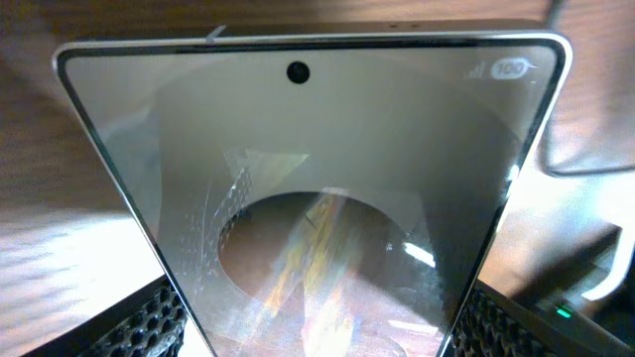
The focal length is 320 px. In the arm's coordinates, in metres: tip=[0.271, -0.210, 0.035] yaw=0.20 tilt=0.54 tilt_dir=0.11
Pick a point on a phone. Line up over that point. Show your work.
Phone: at (314, 149)
Going straight down, the gripper lands at: (316, 293)
Error right in the picture ≈ -0.007 m
Error up in the picture ≈ 0.050 m
Picture right, in the arm's axes = (cos(yaw), sin(yaw)) = (cos(0.20), sin(0.20)) = (0.980, 0.199)
Picture up, in the arm's axes = (-sin(yaw), cos(yaw)) = (-0.199, 0.980)
Move = error right × picture right + error up × picture up = -0.007 × (0.980, 0.199) + 0.050 × (-0.199, 0.980) = (-0.017, 0.048) m
Goal = tip + move = (0.271, -0.210) + (-0.017, 0.048) = (0.254, -0.162) m
Length of the move = √((-0.017)² + 0.048²) = 0.051 m
Lined up already (within 0.02 m)? 0.051 ≥ 0.02, so no
